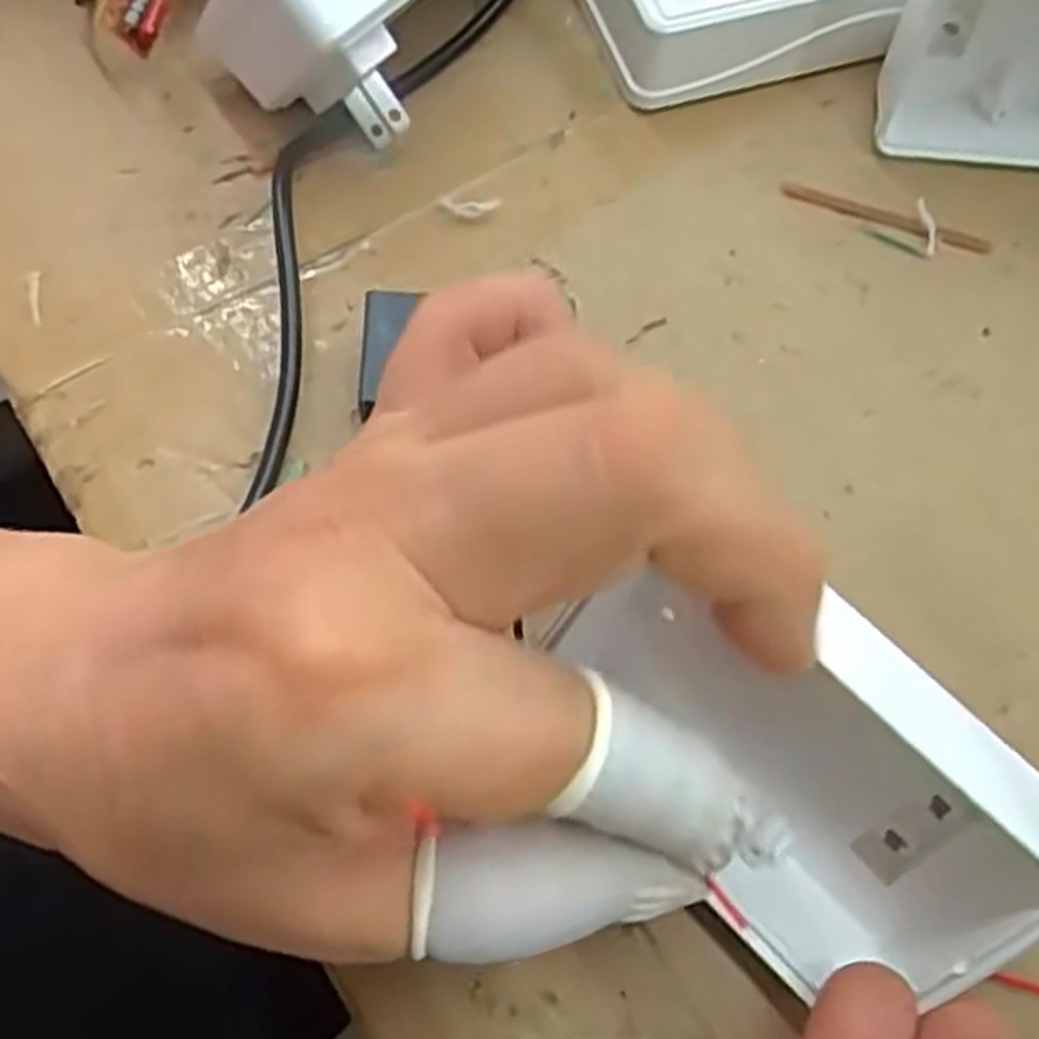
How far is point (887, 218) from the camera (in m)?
0.26
